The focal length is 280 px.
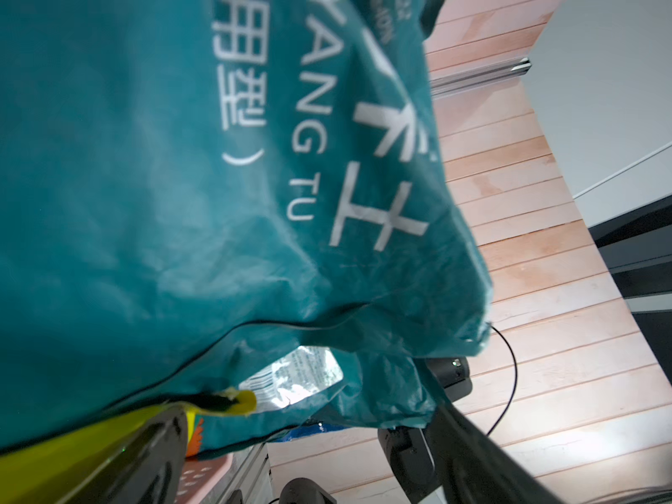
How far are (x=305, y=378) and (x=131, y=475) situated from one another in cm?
11.4

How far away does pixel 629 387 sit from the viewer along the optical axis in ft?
2.33

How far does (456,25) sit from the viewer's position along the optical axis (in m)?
0.71

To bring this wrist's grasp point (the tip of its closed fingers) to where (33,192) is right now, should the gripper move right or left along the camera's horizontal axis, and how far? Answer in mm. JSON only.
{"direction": "left", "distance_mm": 42}

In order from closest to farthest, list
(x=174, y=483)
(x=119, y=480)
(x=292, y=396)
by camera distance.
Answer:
(x=119, y=480)
(x=174, y=483)
(x=292, y=396)

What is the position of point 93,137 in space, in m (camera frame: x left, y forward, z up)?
(0.042, 0.045, 0.018)

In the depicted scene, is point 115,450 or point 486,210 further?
point 486,210

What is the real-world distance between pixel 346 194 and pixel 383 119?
2.1 centimetres

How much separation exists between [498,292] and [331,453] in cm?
56.3

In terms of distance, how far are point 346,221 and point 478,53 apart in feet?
3.10

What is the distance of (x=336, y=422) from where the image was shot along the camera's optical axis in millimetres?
199

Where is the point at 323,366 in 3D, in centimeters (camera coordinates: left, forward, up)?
(0.9, 18.0, -6.9)

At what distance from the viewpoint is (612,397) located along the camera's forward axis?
0.71m

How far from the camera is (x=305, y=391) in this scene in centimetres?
16.9

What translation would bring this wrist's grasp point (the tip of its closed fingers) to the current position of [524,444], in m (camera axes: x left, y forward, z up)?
(-0.440, 0.596, -0.365)

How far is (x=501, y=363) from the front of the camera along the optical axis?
729 millimetres

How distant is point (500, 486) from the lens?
67mm

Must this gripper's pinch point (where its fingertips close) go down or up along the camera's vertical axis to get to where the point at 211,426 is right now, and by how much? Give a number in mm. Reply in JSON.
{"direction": "down", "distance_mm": 30}

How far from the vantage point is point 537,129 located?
34.38 inches

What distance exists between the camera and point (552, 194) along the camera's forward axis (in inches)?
32.79

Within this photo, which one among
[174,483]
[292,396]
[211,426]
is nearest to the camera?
[174,483]

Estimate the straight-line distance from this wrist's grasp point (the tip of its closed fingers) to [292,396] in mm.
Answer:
75

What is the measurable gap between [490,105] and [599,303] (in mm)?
569

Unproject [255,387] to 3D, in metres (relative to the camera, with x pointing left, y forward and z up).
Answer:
(0.043, 0.143, -0.067)

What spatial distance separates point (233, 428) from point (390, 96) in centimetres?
15.8

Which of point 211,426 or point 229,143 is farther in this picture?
point 211,426

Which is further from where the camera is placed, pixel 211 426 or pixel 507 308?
pixel 507 308
